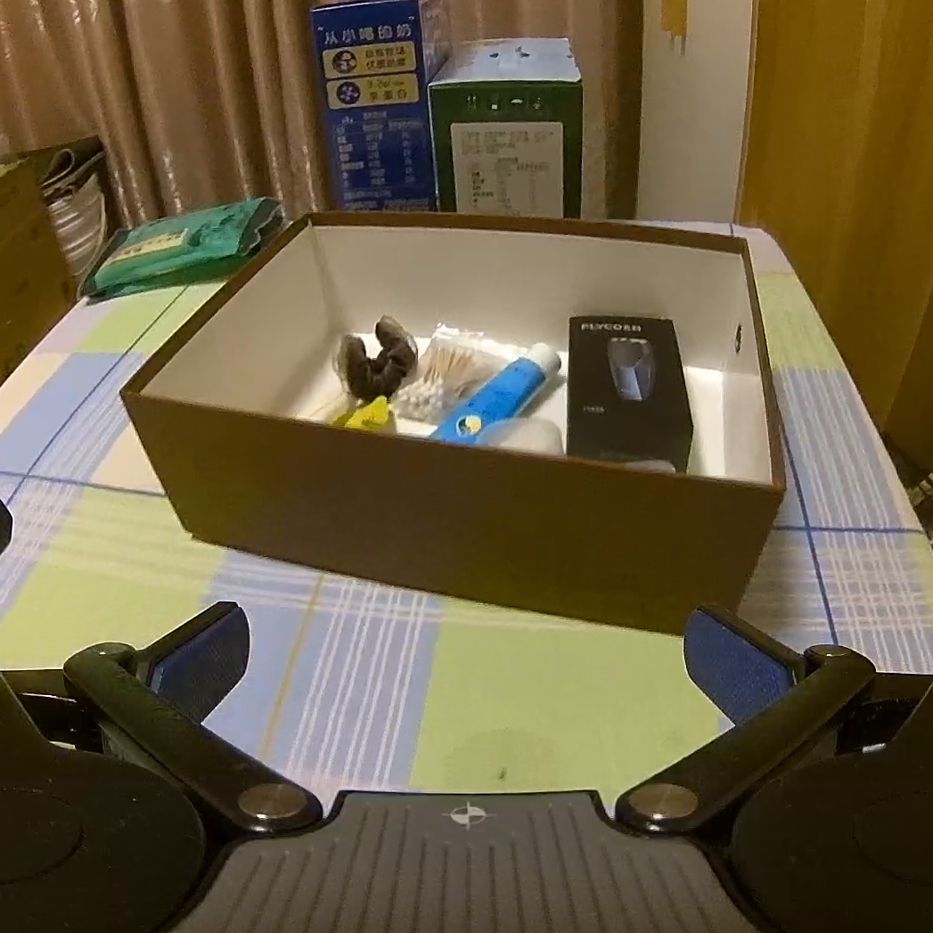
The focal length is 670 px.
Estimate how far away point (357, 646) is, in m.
0.351
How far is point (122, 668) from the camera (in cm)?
8.2
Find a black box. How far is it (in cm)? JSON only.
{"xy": [629, 410], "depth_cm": 41.1}
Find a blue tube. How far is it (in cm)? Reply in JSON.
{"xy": [511, 390], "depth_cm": 47.3}
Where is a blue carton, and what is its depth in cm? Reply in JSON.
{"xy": [381, 48], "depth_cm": 47.7}
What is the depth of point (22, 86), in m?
1.420
